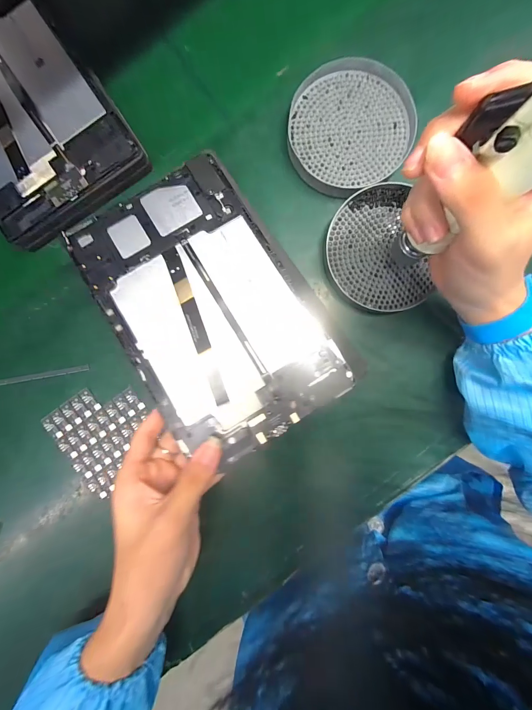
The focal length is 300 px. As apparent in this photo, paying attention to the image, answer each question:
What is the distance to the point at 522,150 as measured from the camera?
13.6 centimetres

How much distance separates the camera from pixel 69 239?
25.2 centimetres

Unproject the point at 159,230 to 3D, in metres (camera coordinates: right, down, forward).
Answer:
(-0.092, -0.108, 0.257)

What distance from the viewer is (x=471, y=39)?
0.28 m

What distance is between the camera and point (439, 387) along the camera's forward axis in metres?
0.29

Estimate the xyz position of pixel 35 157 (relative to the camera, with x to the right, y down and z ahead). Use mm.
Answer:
(-214, -183, 273)

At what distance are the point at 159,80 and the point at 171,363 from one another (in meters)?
0.29

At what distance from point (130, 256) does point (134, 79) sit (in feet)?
0.63

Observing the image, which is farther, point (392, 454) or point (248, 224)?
point (392, 454)

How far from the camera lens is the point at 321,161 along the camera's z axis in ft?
0.92

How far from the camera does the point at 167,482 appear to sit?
261 mm

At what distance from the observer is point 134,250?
256mm

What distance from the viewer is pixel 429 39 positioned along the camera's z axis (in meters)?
0.29

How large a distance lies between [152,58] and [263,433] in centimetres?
38.2

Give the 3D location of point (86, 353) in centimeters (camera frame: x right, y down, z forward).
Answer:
(-18.0, -0.1, 29.5)

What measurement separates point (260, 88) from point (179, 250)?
19.4cm

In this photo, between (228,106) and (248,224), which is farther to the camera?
(228,106)

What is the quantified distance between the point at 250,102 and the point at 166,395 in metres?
0.30

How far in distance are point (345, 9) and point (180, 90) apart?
0.609 feet

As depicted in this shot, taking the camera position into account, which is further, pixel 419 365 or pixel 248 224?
pixel 419 365

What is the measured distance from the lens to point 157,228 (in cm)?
25.7
